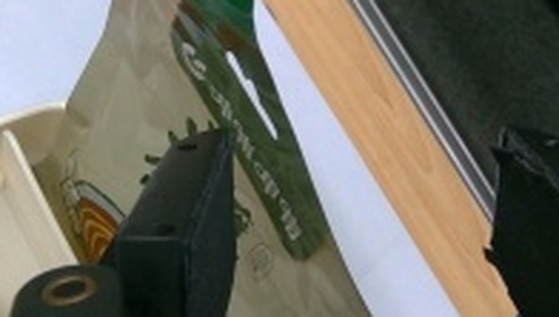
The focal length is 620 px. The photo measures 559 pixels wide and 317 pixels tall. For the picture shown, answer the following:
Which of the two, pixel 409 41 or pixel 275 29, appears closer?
pixel 275 29

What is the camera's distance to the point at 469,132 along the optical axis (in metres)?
1.364

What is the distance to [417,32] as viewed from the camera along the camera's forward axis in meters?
1.389

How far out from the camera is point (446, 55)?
4.610 feet

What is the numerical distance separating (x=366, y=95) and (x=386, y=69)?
32 millimetres

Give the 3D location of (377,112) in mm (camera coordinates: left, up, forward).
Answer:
(-65, 30, 401)

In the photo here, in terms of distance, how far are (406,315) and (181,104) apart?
0.215m

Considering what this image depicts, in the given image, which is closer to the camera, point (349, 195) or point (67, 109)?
point (67, 109)

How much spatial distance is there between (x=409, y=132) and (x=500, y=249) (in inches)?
12.35

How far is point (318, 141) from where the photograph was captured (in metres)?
0.354

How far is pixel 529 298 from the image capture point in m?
0.090

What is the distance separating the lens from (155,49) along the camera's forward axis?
18.6 centimetres

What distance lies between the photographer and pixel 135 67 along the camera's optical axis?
20.1 centimetres

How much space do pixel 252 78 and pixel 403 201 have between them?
25.6cm

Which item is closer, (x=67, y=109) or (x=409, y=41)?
(x=67, y=109)

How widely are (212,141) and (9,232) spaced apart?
20.4 cm

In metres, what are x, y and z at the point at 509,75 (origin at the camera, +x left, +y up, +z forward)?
(-0.562, 0.202, 1.478)

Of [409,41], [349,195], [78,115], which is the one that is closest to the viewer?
[78,115]

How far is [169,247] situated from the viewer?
0.068 m

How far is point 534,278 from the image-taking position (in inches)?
3.46

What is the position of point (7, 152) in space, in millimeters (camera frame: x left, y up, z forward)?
(105, 2, 245)

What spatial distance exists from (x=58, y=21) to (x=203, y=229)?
26.5 centimetres

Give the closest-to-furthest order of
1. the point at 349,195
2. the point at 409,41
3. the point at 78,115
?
the point at 78,115, the point at 349,195, the point at 409,41
